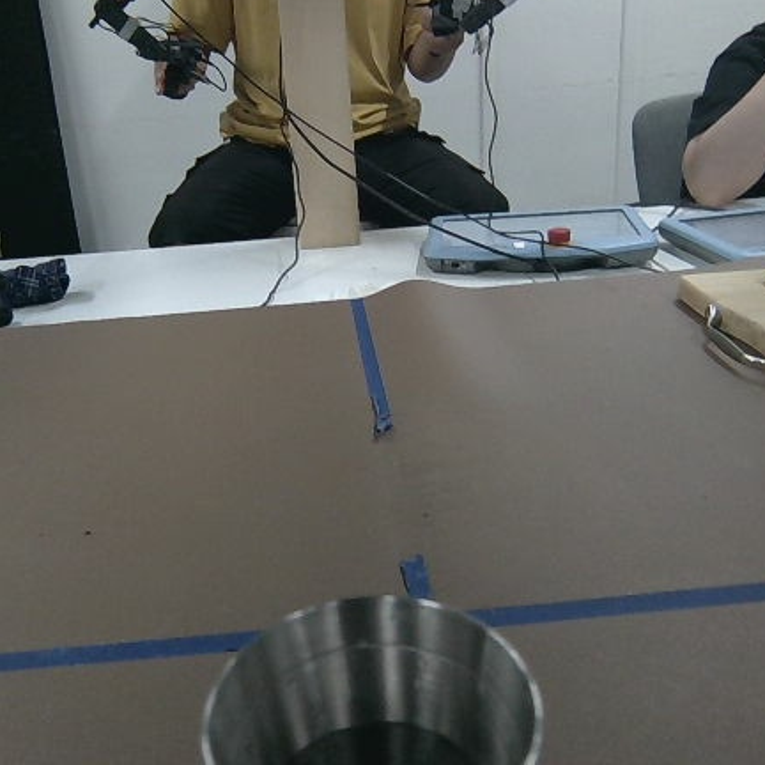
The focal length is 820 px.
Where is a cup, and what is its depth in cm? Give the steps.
Pixel: (369, 680)
Edges: (218, 680), (532, 680)
Size in pixels = 532 - 218 = 314 px
Real size ≈ 4.7 cm
Depth = focal length × real size / size in pixels = 820 × 4.7 / 314 = 12.3 cm
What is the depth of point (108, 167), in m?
2.435
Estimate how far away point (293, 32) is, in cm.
116.5
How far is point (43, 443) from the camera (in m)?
0.468
